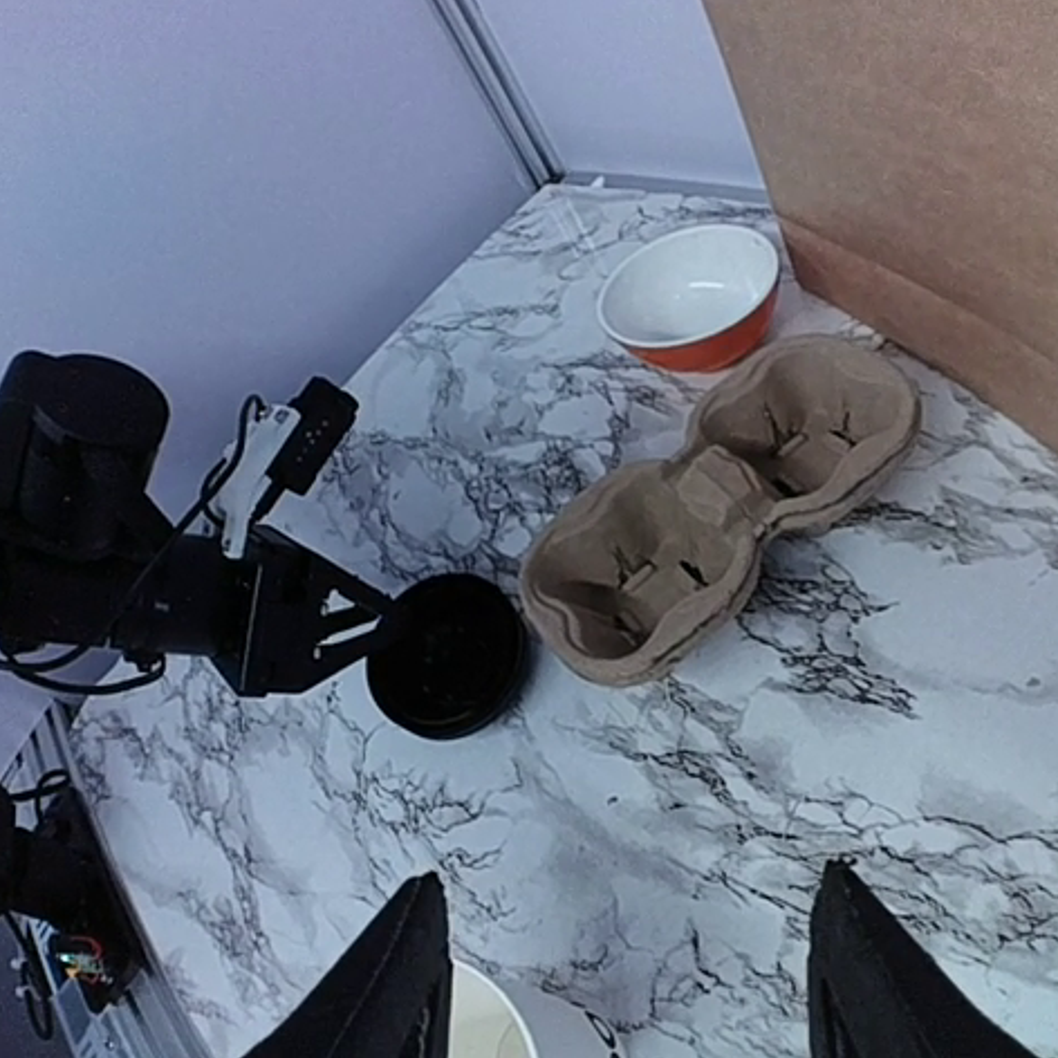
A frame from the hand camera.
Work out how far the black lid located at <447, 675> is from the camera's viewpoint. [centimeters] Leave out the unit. 40.7
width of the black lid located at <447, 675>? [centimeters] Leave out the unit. 7.7
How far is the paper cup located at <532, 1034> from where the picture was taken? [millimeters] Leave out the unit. 204
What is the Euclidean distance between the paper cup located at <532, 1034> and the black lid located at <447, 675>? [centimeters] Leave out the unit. 22.7
